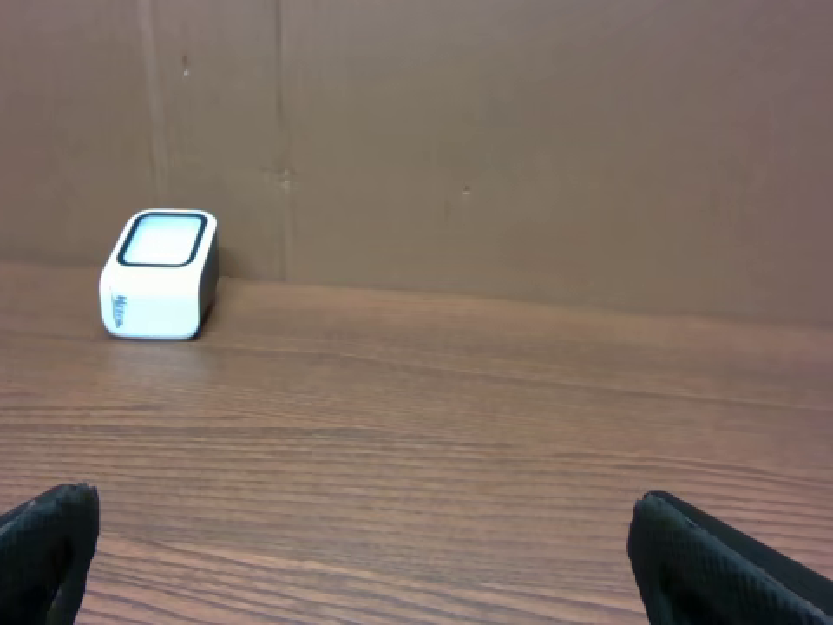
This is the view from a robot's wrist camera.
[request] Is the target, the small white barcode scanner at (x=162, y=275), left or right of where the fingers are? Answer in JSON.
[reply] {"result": "left"}
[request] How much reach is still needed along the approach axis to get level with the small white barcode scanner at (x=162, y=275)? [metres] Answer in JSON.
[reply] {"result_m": 0.393}
